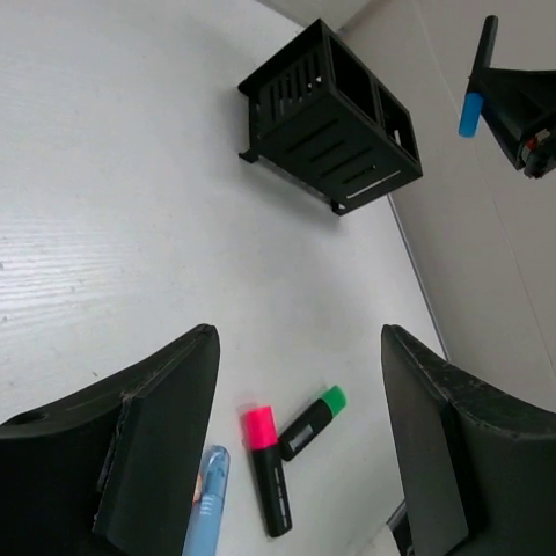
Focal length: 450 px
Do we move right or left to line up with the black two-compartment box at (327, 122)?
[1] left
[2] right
2

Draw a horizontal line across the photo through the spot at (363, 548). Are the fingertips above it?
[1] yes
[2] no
1

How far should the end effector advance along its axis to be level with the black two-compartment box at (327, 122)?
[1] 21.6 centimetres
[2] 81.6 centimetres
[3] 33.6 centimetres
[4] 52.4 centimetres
3

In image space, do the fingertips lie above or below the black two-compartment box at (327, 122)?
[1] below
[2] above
1

